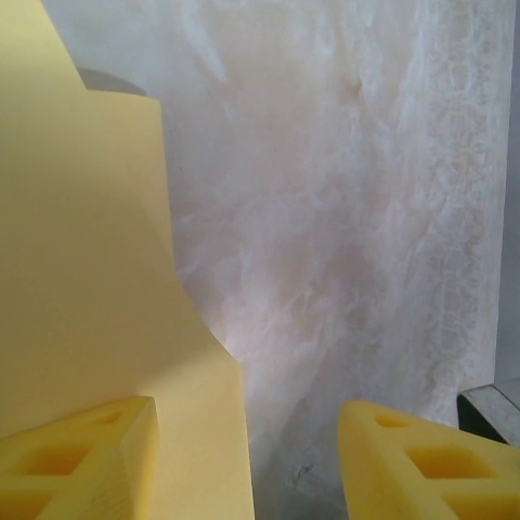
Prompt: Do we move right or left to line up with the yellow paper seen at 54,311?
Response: left

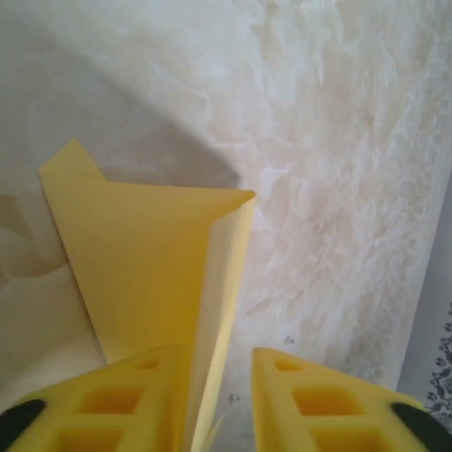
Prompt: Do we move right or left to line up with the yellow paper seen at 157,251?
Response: left

